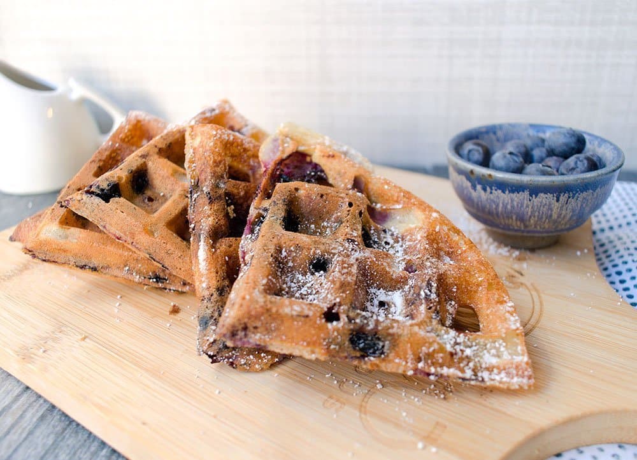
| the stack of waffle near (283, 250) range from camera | 25.4cm |
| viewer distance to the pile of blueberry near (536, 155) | 32.2cm |
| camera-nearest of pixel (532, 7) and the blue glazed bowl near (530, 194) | the blue glazed bowl near (530, 194) |
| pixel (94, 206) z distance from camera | 28.0cm |
